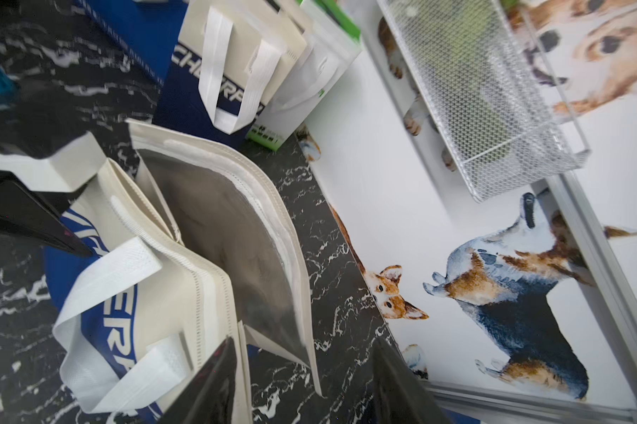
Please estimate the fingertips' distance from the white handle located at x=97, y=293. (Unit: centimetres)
Approximately 13.5 cm

